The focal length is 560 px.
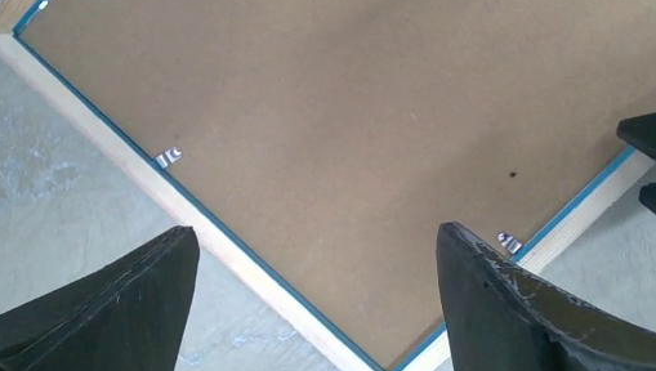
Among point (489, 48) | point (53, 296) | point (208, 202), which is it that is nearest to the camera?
point (53, 296)

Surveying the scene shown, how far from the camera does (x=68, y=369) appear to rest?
8.2 centimetres

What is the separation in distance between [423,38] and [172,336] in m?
0.248

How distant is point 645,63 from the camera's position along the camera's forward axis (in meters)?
0.321

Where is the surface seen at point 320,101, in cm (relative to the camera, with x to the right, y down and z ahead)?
(-0.4, -5.2, 33.5)

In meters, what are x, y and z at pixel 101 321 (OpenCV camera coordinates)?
(-0.036, 0.022, 0.091)

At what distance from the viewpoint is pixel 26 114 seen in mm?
344

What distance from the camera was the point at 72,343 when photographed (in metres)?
0.083

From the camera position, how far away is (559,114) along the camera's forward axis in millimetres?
330

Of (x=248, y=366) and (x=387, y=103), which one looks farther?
(x=248, y=366)

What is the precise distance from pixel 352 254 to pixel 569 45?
7.24 inches

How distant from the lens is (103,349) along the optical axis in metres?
0.093

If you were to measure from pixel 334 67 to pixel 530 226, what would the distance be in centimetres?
15.7

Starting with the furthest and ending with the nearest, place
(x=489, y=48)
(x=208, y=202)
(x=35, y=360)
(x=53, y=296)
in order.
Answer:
(x=208, y=202) > (x=489, y=48) > (x=53, y=296) > (x=35, y=360)

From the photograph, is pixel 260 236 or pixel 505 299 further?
pixel 260 236

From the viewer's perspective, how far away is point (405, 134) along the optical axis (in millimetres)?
337

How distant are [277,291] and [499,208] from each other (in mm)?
150

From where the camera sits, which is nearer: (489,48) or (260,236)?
(489,48)

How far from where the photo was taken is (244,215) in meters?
0.352

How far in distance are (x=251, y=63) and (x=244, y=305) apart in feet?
0.506

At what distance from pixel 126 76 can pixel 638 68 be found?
311 millimetres

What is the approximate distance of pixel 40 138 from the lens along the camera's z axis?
1.138ft

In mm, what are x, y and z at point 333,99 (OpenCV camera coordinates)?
(3, -52, 335)
